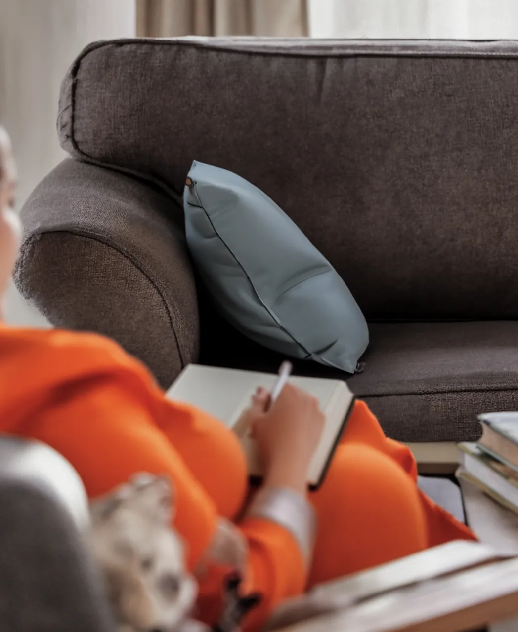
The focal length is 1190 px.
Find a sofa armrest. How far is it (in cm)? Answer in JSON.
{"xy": [111, 263], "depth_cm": 232.5}
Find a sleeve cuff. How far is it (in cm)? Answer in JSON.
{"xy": [287, 515], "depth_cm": 141.1}
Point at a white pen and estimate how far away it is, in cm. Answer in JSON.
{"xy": [280, 381], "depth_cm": 161.3}
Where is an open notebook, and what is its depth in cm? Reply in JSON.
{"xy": [237, 398], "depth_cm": 168.5}
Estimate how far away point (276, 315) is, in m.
2.572
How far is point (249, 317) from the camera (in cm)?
260.3
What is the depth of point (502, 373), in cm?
250.6
